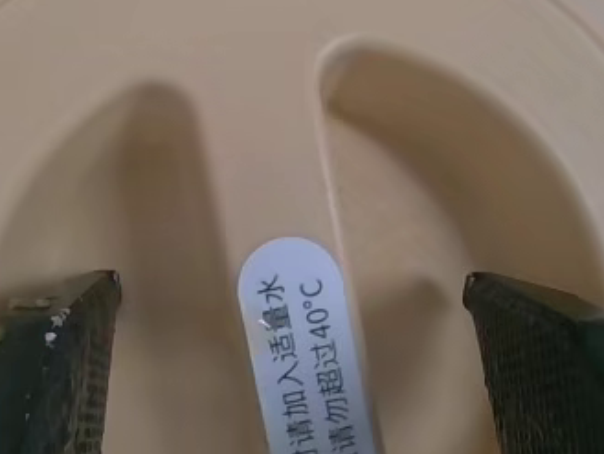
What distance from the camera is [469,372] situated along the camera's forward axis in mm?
113

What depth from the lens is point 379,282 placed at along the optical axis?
113 millimetres

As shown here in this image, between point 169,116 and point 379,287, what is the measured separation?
4.1cm

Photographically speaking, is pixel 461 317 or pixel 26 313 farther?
pixel 461 317

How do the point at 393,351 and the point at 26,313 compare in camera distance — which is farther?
the point at 393,351

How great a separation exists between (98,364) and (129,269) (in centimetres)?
1.7

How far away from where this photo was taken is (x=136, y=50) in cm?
9.4

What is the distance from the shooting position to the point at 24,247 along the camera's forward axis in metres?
0.10

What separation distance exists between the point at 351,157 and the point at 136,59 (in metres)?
0.04

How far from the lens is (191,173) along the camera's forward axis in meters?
0.10

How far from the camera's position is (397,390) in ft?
0.36

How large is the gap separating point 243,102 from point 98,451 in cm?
5.0

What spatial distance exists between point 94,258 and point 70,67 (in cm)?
3.0

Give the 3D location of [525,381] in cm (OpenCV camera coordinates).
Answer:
(2.8, 2.0, 9.5)

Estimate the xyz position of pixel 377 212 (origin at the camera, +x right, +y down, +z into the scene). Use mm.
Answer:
(11, -2, 115)

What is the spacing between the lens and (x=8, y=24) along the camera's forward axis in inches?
3.60

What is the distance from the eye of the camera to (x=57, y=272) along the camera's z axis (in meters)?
0.10

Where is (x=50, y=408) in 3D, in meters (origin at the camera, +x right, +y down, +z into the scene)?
(-0.026, 0.019, 0.071)

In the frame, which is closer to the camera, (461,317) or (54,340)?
(54,340)

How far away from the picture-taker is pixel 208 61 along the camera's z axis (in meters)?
0.10

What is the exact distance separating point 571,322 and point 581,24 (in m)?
0.05
